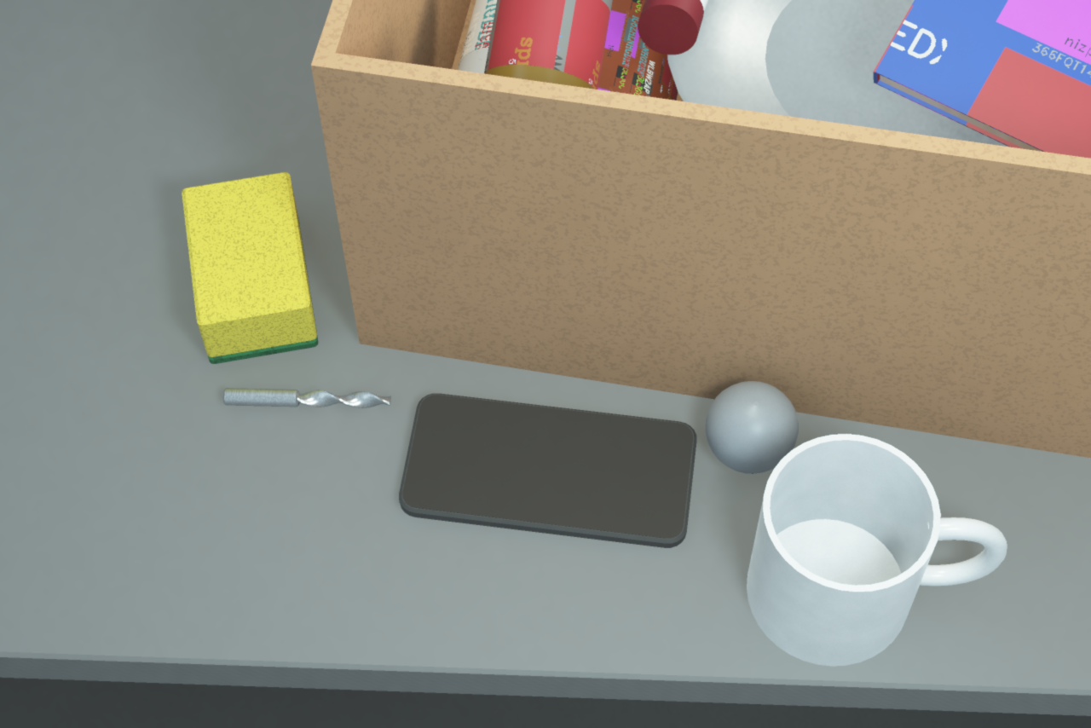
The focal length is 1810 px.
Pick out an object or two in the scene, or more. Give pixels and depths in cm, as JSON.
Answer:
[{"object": "ball", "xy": [751, 427], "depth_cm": 87.7}, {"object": "phone", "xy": [550, 470], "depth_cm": 90.5}]

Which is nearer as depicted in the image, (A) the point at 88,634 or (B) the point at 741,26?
(A) the point at 88,634

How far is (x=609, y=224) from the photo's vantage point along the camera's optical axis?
82.5cm

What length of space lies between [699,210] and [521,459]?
176 mm

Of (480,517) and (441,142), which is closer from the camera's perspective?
(441,142)

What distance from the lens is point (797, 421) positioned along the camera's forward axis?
894mm

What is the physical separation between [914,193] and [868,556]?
0.204m

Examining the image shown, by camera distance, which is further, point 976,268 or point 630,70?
point 630,70

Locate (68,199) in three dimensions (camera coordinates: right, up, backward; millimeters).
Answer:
(-265, 91, -1007)

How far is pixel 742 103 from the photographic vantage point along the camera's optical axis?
3.090 feet

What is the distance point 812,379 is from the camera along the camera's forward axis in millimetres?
903

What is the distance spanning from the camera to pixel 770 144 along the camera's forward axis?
29.78 inches

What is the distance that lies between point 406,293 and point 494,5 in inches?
5.98

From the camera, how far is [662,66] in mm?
961

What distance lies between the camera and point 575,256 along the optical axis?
851 millimetres

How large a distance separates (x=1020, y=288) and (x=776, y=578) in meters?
0.169

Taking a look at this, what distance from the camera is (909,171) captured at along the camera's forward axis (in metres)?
0.755

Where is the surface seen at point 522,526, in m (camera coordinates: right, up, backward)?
(-0.012, -0.080, -0.891)
